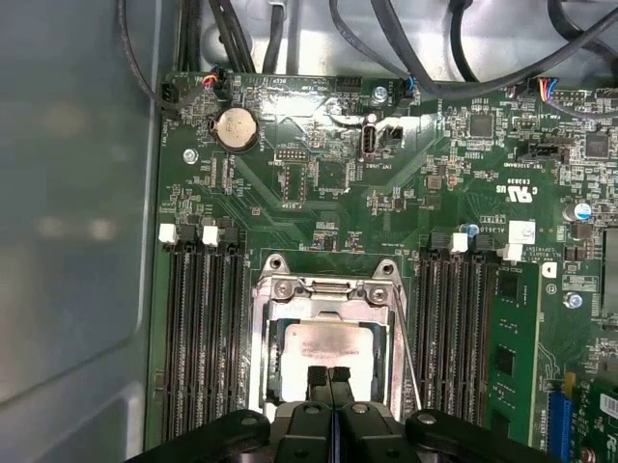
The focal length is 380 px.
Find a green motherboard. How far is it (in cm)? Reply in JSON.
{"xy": [335, 176], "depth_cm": 19.3}
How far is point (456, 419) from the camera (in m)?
0.106
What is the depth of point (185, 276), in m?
0.193
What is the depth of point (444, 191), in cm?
19.1
